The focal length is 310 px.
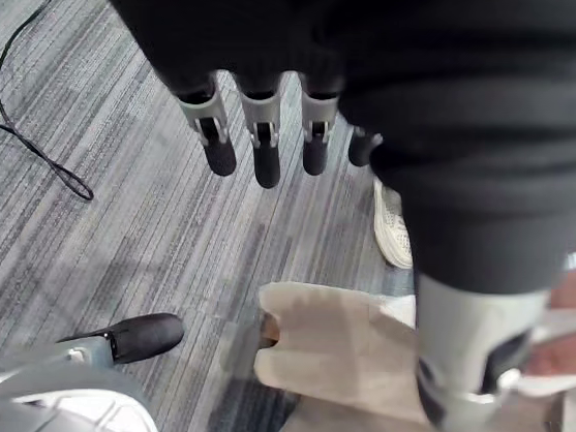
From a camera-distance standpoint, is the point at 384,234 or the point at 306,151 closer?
the point at 306,151

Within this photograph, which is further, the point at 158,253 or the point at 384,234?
the point at 384,234

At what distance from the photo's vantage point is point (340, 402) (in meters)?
0.309

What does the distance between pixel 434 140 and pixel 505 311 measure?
4.0 centimetres

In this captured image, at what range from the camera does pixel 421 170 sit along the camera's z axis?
2.29 inches

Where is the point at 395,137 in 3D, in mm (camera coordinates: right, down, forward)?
(21, -15, 59)

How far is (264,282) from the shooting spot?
641 millimetres

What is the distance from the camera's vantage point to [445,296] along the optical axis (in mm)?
68

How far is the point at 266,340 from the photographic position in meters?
0.612

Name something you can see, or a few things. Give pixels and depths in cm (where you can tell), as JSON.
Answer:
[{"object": "beige bed skirt", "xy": [338, 351], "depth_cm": 34.7}, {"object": "white shoe", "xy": [395, 226]}]

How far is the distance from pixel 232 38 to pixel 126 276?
1.833 ft

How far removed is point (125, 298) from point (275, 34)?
22.34 inches

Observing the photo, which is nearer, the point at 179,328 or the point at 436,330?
the point at 436,330

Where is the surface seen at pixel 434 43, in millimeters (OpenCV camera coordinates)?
(23, -26, 48)

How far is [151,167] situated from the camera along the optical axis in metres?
0.604

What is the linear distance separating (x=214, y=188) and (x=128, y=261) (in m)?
0.209

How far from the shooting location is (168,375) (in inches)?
20.92

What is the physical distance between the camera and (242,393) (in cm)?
57.3
